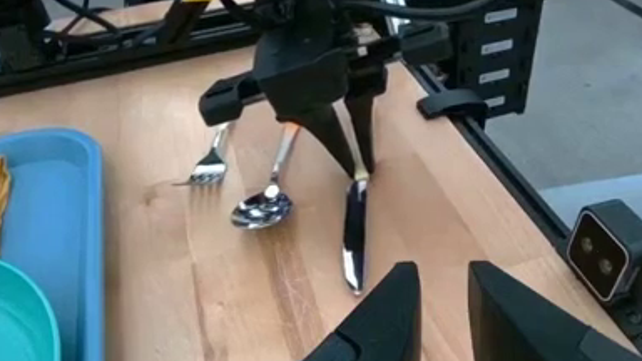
Scanning sideways across the image, starting from which edge, right or left, would the black frame rail @ (x=514, y=186) turn up later?
Left.
Which direction of camera yaw, right or left, would bring the black frame rail @ (x=514, y=186) closer to the middle of the image?
Right.
Hit the fork @ (x=209, y=164) sideways toward the nearest side edge of the frame. Which way is that, left or right?
Left.
